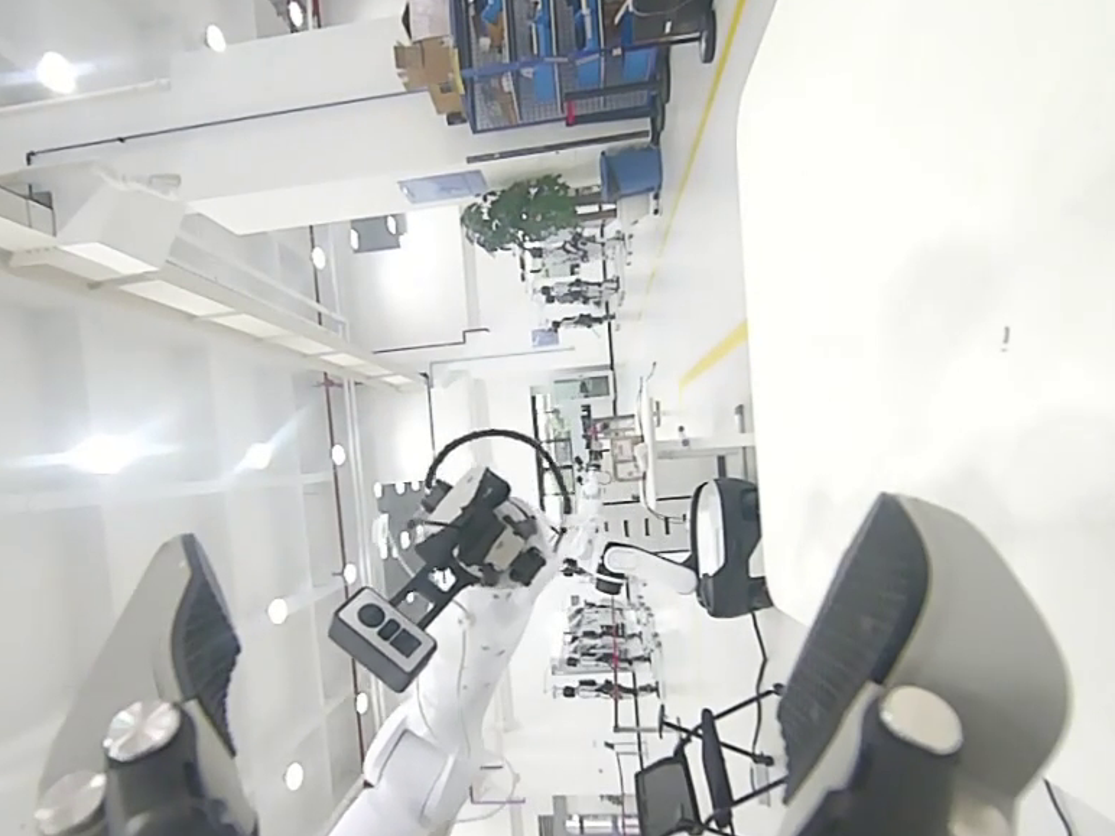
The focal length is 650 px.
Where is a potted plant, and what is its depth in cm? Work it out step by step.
Position in the image: (526, 211)
Endpoints: (464, 227), (573, 200)
Apparent span = √((573 − 464)² + (227 − 200)²) = 112 px
Physical span ≈ 108.7 cm
Depth = focal length × physical span ÷ apparent span = 650 × 108.7 ÷ 112 = 630.8 cm
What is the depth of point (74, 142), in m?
5.701
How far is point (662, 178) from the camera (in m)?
5.271
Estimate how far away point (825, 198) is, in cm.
50.7
